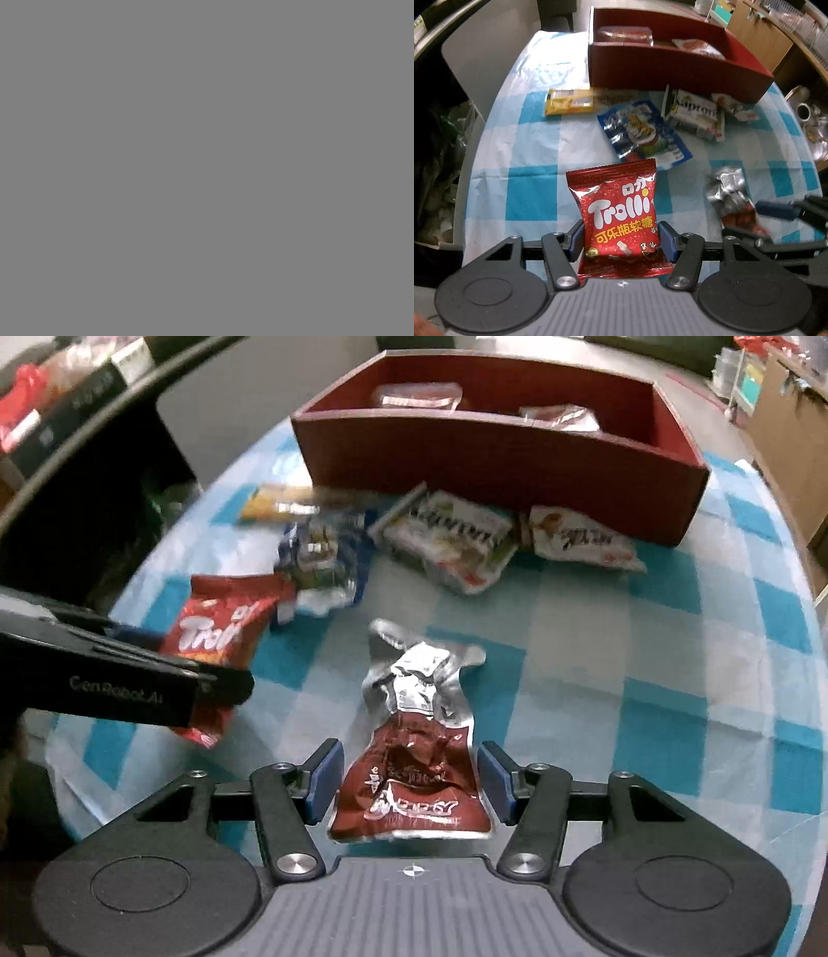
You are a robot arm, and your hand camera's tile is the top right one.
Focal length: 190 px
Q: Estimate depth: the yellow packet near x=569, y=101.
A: 0.213m.
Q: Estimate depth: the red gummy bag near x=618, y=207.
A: 0.145m.
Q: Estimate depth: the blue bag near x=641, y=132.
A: 0.196m.
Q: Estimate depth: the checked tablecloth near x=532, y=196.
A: 0.174m.
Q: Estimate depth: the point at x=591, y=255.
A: 0.132m.
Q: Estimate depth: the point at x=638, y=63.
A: 0.198m.
